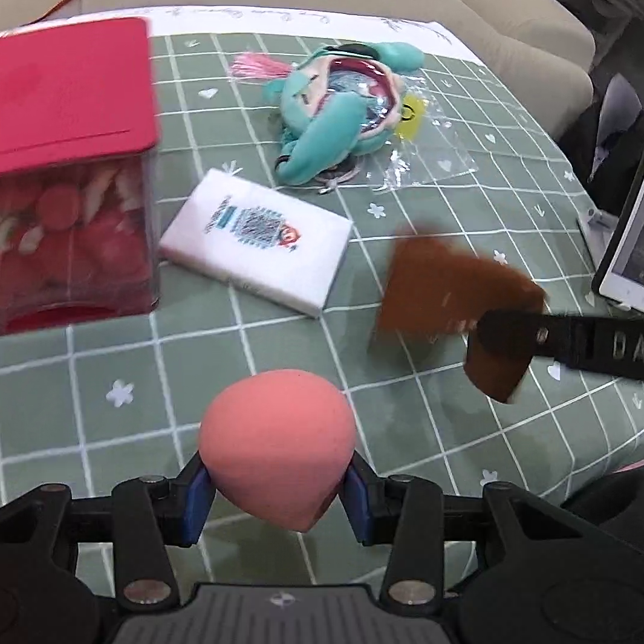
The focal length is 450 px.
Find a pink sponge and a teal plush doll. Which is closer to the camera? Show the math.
Pink sponge: at (277, 439), depth ≈ 11.7 cm
Teal plush doll: at (341, 103), depth ≈ 25.8 cm
Compare the depths: 11.7 < 25.8
Answer: pink sponge
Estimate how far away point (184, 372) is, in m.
0.229
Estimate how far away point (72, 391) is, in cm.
21.2
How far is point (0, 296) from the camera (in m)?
0.190
